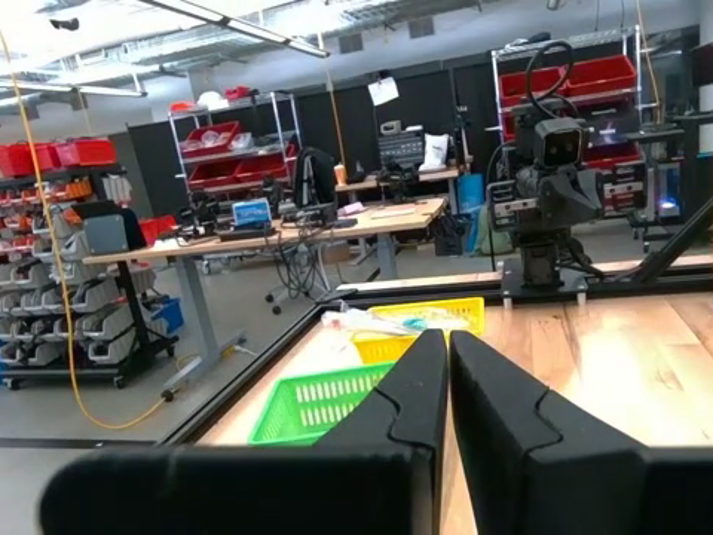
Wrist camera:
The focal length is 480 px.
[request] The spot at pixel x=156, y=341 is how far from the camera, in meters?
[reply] 3.23
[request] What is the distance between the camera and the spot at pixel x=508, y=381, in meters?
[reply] 0.08
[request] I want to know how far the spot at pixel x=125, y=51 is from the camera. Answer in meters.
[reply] 5.16
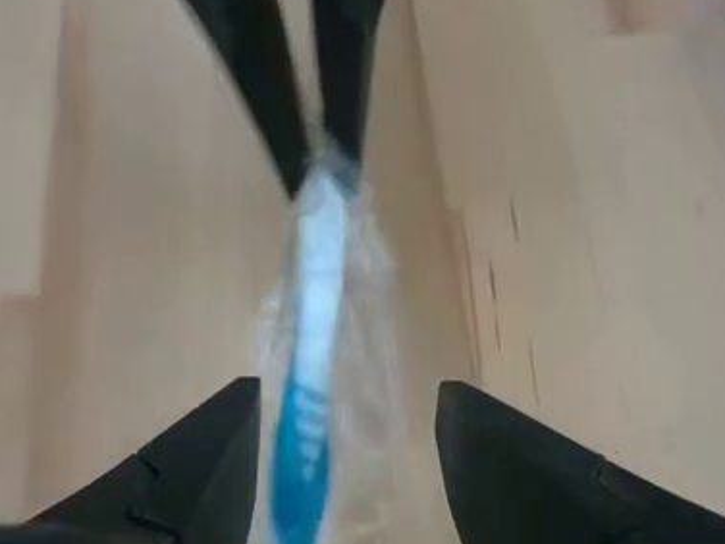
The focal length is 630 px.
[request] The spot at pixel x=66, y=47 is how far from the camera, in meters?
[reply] 0.24
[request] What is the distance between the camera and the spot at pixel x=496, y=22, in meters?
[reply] 0.24
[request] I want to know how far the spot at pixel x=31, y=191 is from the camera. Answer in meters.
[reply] 0.21
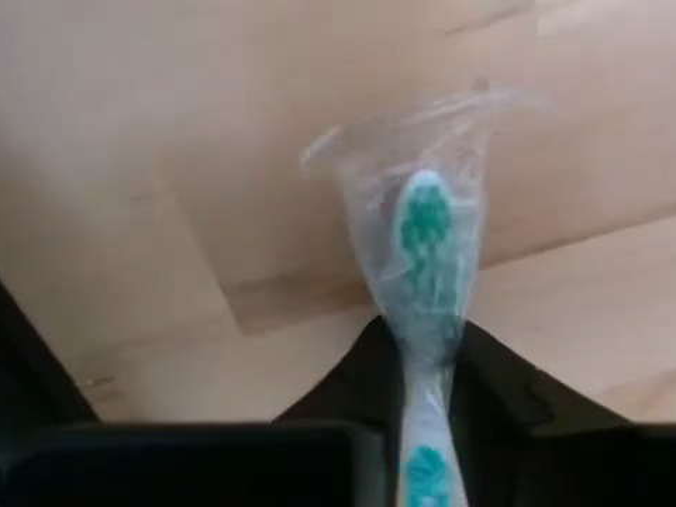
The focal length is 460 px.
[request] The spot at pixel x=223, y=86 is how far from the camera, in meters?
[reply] 0.09
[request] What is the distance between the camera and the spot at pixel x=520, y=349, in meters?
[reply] 0.11
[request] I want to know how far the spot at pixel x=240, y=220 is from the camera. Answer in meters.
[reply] 0.10
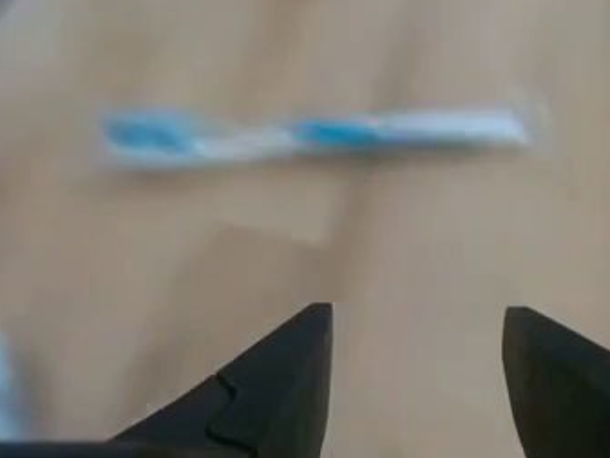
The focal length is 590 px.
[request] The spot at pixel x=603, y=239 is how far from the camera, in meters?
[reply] 0.20
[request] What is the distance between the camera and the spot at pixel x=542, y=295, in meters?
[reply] 0.19
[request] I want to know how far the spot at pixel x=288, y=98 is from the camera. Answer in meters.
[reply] 0.25
